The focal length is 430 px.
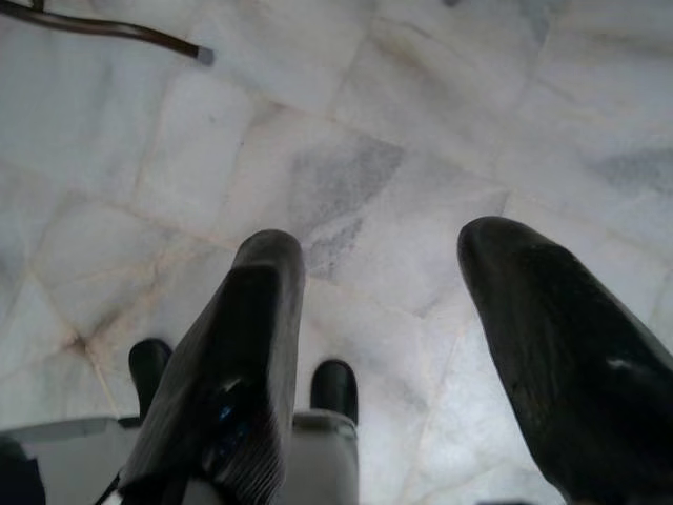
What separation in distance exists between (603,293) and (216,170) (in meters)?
0.675

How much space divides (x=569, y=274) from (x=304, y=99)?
2.229ft

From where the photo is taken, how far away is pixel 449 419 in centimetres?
63.7

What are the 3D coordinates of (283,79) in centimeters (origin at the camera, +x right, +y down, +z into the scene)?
(-8.4, -27.4, 69.9)

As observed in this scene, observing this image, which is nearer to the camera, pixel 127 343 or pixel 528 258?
pixel 528 258

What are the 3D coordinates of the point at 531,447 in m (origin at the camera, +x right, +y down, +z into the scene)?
(0.033, 0.034, 0.072)

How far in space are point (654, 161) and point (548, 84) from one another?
0.209 metres

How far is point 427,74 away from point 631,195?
37.8 cm

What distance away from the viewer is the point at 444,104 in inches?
27.22

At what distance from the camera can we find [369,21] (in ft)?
2.328

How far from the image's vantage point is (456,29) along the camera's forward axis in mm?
706

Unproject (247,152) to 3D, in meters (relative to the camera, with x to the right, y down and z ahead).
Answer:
(-0.140, -0.153, 0.687)

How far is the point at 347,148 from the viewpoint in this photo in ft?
2.247

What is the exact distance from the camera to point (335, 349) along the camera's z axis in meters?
0.649

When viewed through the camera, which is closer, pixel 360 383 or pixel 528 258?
pixel 528 258

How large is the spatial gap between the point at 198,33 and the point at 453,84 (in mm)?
432

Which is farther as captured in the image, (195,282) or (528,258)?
(195,282)

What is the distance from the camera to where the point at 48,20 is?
1.913 ft

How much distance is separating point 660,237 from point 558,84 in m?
0.291

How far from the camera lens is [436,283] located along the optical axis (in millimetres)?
659

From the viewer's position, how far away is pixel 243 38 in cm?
70.8
